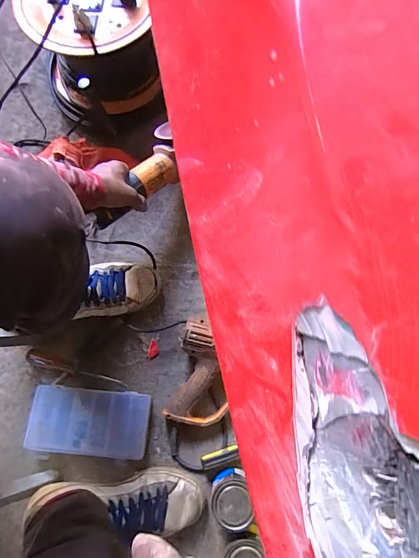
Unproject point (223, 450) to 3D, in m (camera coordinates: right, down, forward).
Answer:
(0.024, 0.302, 0.623)

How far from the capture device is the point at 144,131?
0.788 meters

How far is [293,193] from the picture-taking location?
144 mm

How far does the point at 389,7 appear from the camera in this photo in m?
0.120

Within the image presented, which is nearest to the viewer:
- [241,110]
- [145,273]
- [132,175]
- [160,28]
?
[241,110]

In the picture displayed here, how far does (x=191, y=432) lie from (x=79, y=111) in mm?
732

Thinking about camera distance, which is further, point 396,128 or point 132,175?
point 132,175

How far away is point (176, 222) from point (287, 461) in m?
0.638

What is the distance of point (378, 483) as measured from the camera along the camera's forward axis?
0.136 meters

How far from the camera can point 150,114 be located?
0.779m

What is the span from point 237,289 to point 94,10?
0.778m

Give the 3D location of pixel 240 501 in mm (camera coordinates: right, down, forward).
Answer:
(49, 349, 556)

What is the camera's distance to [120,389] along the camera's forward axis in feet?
2.180

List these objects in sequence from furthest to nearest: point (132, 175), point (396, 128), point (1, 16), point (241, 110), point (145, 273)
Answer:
point (1, 16) > point (145, 273) > point (132, 175) > point (241, 110) > point (396, 128)

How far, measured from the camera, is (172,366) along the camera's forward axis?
682mm

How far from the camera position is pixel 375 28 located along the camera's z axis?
0.123 meters

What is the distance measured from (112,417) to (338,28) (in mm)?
648

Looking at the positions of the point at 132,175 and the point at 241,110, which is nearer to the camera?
the point at 241,110

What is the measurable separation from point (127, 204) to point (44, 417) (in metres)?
0.410

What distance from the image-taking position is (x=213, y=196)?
0.650 feet

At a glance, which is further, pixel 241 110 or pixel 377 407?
pixel 241 110

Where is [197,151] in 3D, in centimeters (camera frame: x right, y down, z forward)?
(-0.7, -7.5, 20.8)

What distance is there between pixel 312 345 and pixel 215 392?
52.9cm
